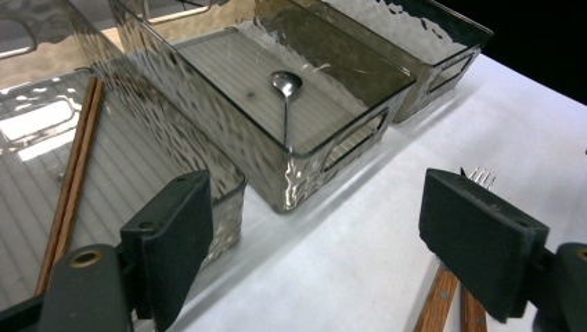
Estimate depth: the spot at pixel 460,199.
8.0cm.
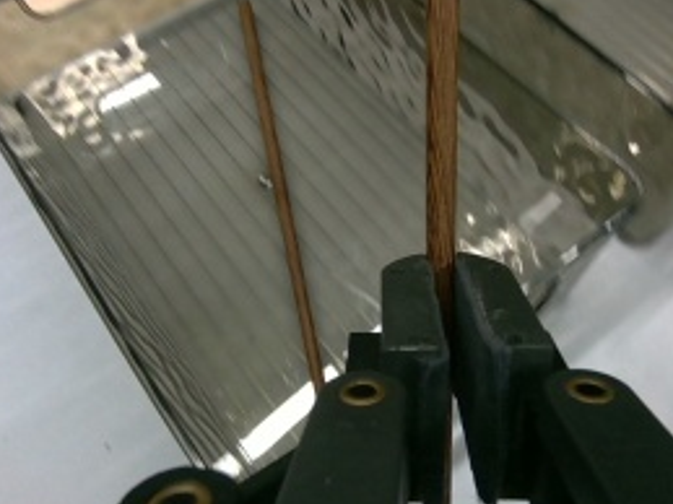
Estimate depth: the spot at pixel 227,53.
31.1cm.
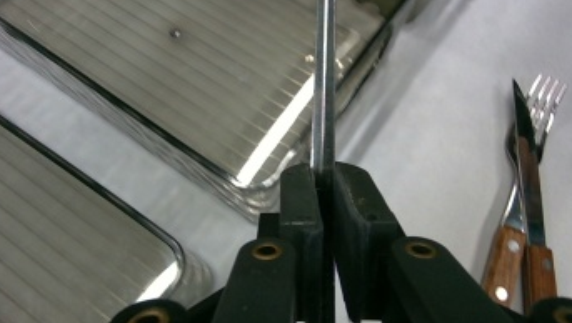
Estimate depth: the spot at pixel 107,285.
18.9cm.
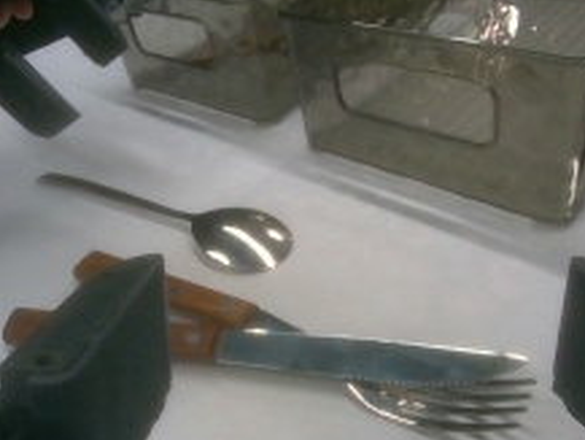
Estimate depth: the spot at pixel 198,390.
21.5cm.
